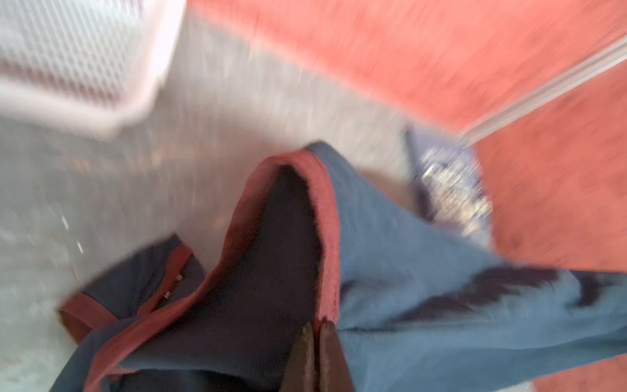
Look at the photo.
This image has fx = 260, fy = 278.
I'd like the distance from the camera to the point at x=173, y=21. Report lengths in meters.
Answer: 0.304 meters.
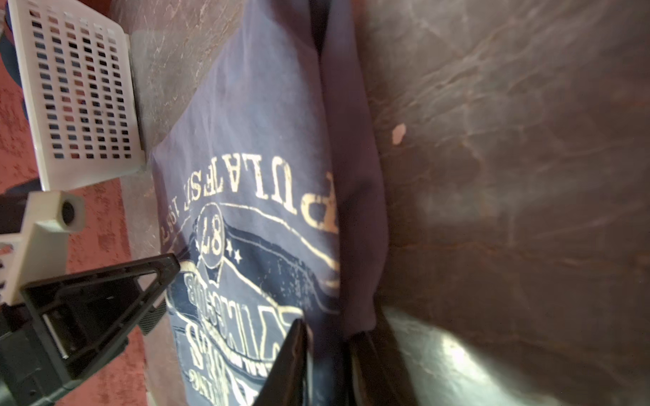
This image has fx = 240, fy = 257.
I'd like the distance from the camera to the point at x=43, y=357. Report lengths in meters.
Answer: 0.148 meters.
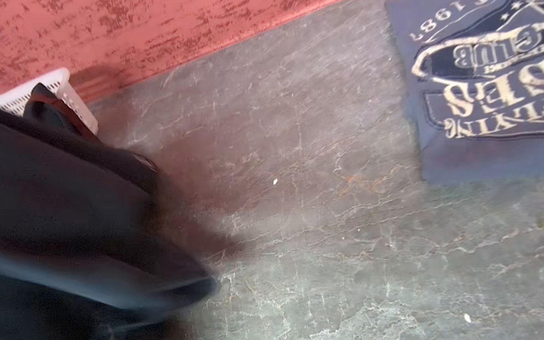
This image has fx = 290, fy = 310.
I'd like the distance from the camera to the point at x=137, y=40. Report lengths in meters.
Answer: 0.585 meters.
